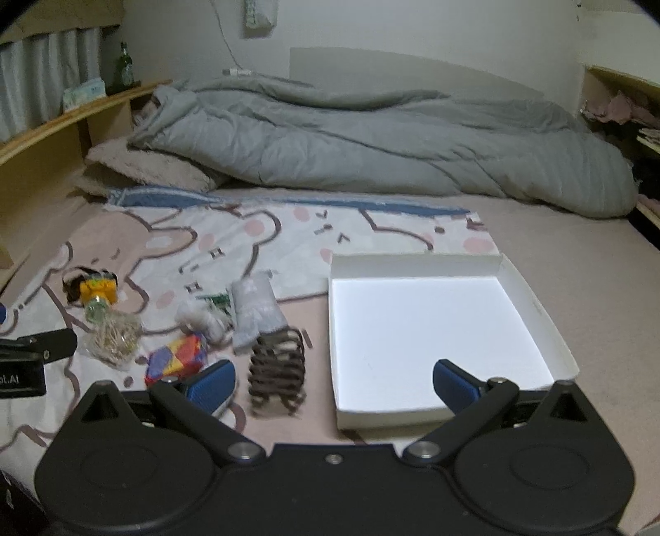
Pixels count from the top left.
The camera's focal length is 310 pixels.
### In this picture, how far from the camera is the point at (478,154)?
778 mm.

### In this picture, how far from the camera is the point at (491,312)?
460 mm.

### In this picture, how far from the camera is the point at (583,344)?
417 mm.

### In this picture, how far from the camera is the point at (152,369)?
338 mm.

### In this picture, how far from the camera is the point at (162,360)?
349 mm.

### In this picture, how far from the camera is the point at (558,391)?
69 mm.

